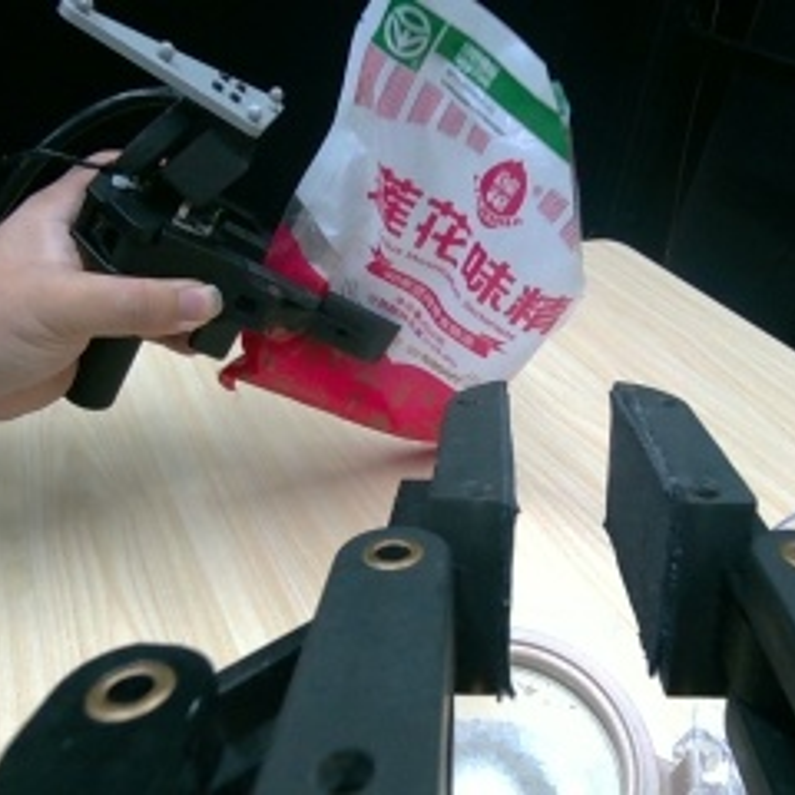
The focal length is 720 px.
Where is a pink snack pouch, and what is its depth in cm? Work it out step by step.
Position in the image: (428, 223)
Edge pixels: (305, 177), (582, 278)
Span in the image = √((582 - 305)² + (278 - 177)²) = 295 px
Physical span ≈ 12.8 cm
Distance = focal length × physical span / span in the image = 720 × 12.8 / 295 = 31.2 cm
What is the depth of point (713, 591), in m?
0.077
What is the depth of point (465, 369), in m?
0.356
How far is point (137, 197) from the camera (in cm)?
27.9
